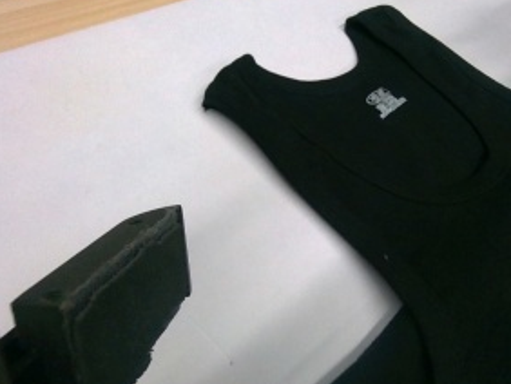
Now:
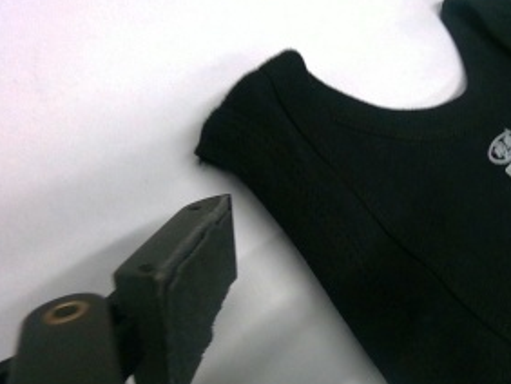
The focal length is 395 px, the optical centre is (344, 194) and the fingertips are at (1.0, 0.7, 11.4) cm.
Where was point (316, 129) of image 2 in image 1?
[263, 91]
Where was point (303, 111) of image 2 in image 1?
[256, 83]
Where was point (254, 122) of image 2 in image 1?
[230, 89]
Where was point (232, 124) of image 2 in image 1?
[220, 90]
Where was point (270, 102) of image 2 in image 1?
[238, 80]
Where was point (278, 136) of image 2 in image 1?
[243, 95]
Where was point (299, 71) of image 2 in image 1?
[253, 65]
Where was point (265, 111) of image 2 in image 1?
[236, 84]
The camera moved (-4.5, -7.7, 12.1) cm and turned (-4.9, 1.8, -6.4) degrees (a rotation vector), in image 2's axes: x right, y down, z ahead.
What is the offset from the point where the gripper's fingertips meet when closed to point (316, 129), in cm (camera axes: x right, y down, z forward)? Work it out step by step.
In image 1: (263, 91)
Lens distortion: small
Corrected for the turn = (263, 91) rotated by (4.9, -1.8, 6.4) degrees = (262, 44)
Shift in y = 44 − 129 = -85 px
Pixels from centre = 44 − 194 = -150 px
Depth = (focal length × move down − pixels from centre × move ahead) ÷ shift = (395 × (-7.7) − (-150) × 12.1) ÷ (-85) = (-3041.5 − (-1815)) ÷ (-85) = -1226.5 ÷ (-85) = 14.4 cm
Right of the camera = (x − centre x) × depth ÷ focal length = (316 − 344) × 14.4 ÷ 395 = -1.0 cm
Down from the camera = (y − centre y) × depth ÷ focal length = (129 − 194) × 14.4 ÷ 395 = -2.4 cm
From the fingertips = (right, down, depth) − fingertips = (-1.0, -2.4, 14.4) − (1.0, 0.7, 11.4) = (-2.0, -3.1, 3.0) cm
Would the fingertips close on that exact spot? no
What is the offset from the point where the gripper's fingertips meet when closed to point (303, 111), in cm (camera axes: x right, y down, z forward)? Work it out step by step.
In image 1: (256, 83)
Lens distortion: small
Corrected for the turn = (256, 83) rotated by (4.9, -1.8, 6.4) degrees = (255, 34)
Shift in y = 34 − 111 = -77 px
Pixels from centre = 34 − 194 = -160 px
Depth = (focal length × move down − pixels from centre × move ahead) ÷ shift = (395 × (-7.7) − (-160) × 12.1) ÷ (-77) = (-3041.5 − (-1936)) ÷ (-77) = -1105.5 ÷ (-77) = 14.4 cm
Right of the camera = (x − centre x) × depth ÷ focal length = (303 − 344) × 14.4 ÷ 395 = -1.5 cm
Down from the camera = (y − centre y) × depth ÷ focal length = (111 − 194) × 14.4 ÷ 395 = -3.0 cm
From the fingertips = (right, down, depth) − fingertips = (-1.5, -3.0, 14.4) − (1.0, 0.7, 11.4) = (-2.5, -3.7, 3.0) cm
Would the fingertips close on that exact spot? no
